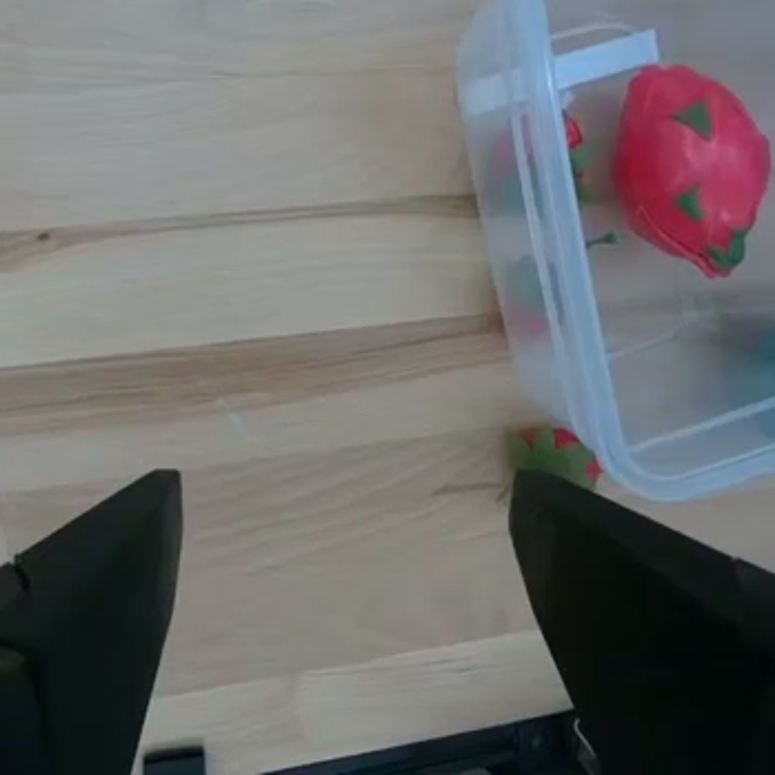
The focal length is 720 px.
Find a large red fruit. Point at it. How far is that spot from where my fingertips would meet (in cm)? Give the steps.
Where the fingertips would meet: at (354, 508), depth ≈ 11.0 cm
Large red fruit: at (693, 145), depth ≈ 23.6 cm
Ahead = object depth - fingertip depth = 23.6 - 11.0 = 12.6 cm
Right of the fingertips ≈ 12.5 cm
Down from the fingertips ≈ -9.8 cm
Distance = √(ahead² + right² + down²) = √(12.6² + 12.5² + (-9.8)²) = 20.3 cm
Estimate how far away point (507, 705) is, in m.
0.318
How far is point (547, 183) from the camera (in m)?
0.192
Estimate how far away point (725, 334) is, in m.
0.304
